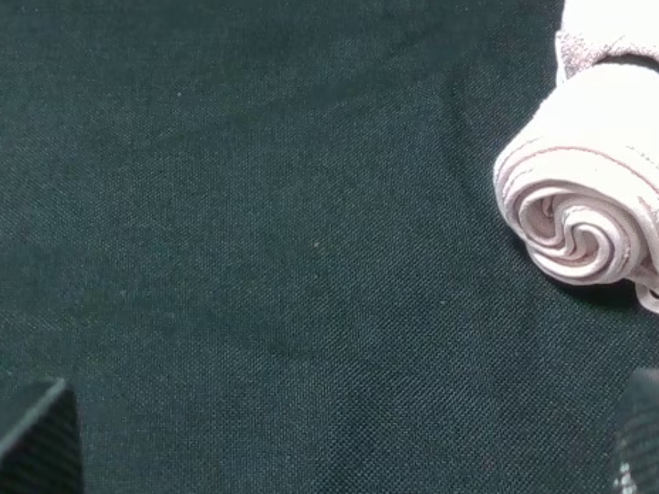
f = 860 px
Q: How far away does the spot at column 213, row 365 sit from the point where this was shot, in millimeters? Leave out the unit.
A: 400
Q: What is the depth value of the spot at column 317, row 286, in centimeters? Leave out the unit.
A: 42.3
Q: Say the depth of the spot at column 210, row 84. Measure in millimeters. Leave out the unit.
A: 496
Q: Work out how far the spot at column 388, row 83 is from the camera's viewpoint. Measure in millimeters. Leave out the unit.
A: 498
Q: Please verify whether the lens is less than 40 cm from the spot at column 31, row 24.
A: No
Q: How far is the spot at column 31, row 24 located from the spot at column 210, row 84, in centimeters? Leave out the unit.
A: 12.1
